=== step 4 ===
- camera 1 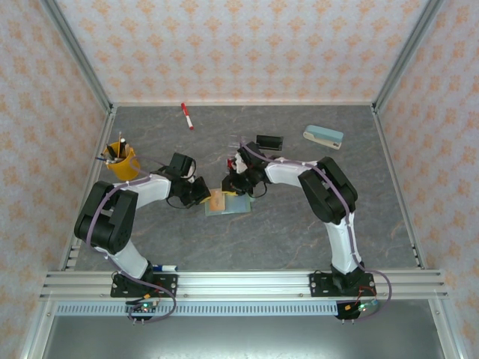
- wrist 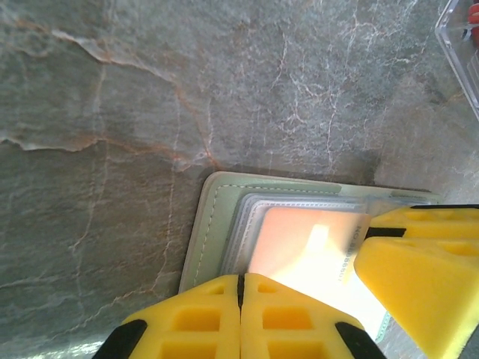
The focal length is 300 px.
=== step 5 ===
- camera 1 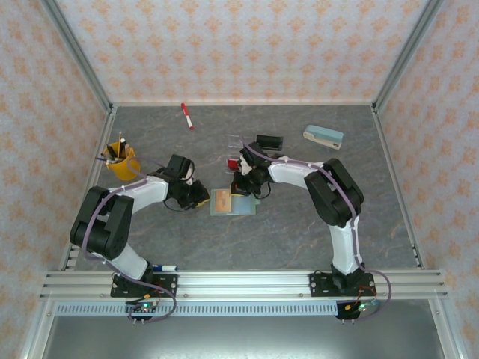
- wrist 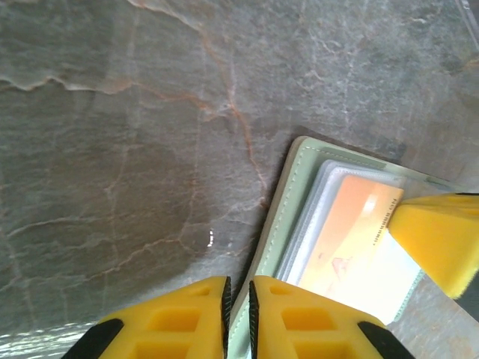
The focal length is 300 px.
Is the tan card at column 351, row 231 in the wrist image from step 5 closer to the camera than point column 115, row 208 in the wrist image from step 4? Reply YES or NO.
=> NO.
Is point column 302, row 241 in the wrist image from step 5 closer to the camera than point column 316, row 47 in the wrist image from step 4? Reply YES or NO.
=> NO.
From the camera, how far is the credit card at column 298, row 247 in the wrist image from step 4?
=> Roughly 11 cm.
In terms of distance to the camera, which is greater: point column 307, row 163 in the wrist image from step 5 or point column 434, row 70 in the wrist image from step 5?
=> Point column 434, row 70 in the wrist image from step 5.
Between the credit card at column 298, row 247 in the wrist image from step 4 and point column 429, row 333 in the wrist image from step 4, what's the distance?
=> Roughly 5 cm.
